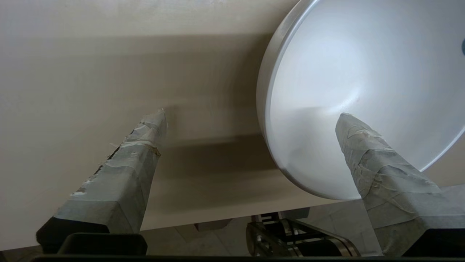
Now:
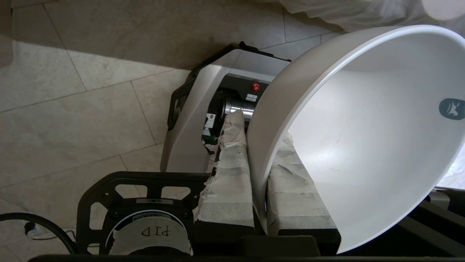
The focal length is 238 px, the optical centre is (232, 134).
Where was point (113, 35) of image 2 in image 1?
hidden
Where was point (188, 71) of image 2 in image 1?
hidden
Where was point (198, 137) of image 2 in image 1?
hidden
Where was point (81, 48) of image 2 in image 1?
hidden
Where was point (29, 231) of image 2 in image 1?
out of view
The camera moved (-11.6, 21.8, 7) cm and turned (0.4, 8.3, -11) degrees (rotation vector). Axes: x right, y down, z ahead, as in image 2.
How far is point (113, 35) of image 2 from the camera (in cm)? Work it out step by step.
Same point in image 1: hidden, so can't triangulate
Depth by eye ≈ 91.2 cm
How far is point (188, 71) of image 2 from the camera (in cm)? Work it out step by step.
Same point in image 1: hidden, so can't triangulate
Depth by eye ≈ 104.3 cm
